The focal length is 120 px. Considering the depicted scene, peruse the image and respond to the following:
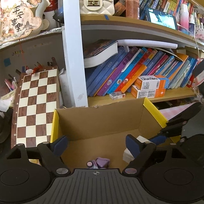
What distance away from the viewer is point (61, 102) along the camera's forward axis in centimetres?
40.6

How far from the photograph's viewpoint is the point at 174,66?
1.546ft

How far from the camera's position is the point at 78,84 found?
0.318 meters

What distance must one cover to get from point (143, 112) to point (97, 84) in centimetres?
19.7

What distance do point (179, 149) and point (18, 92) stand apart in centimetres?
41.1

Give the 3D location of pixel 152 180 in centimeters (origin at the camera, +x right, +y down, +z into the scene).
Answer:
(2.7, 4.0, 4.7)

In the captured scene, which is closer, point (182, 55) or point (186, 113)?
point (186, 113)

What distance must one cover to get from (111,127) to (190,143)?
0.240m

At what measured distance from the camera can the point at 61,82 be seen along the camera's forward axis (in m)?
0.377

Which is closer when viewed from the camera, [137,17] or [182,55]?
[137,17]

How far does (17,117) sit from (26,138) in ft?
0.232

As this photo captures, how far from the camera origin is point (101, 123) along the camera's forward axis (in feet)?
1.010

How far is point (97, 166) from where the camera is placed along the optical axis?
0.214 metres

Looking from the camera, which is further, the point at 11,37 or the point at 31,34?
the point at 31,34

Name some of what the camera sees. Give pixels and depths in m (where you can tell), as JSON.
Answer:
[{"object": "block", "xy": [141, 140]}, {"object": "open cardboard box", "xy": [101, 121], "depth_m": 0.304}, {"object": "chessboard", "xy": [37, 106], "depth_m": 0.288}]

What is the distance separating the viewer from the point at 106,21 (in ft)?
0.922

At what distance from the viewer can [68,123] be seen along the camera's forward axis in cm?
28.4

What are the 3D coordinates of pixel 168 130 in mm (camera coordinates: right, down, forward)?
(112, 46, 170)
